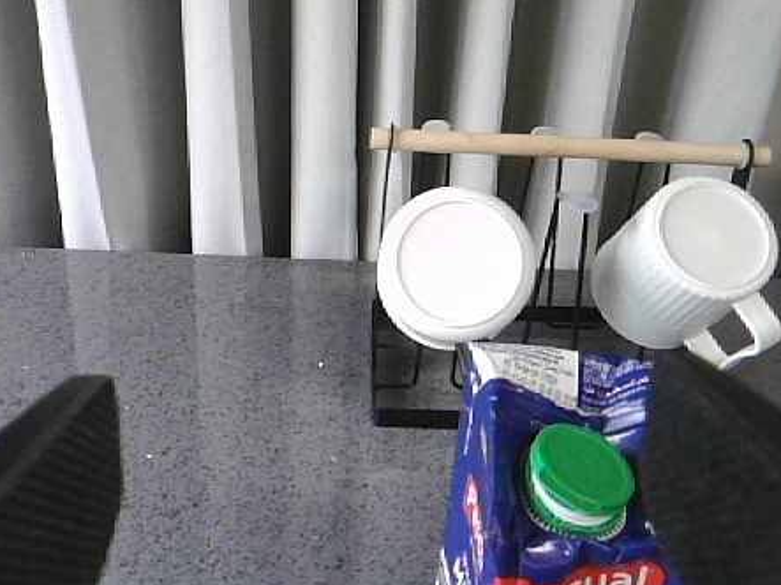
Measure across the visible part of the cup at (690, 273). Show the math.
Actual span ≈ 10.8 cm
Edges: (592, 279), (772, 269)
Span in the image = √((772 − 592)² + (279 − 269)²) = 180 px
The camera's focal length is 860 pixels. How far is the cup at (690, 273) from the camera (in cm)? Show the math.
Depth = focal length × actual span / span in the image = 860 × 10.8 / 180 = 51.6 cm
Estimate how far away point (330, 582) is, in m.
0.440
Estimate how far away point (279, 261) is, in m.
0.723
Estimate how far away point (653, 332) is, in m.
0.523
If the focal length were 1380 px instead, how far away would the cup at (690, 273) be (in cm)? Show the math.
Depth = focal length × actual span / span in the image = 1380 × 10.8 / 180 = 82.8 cm
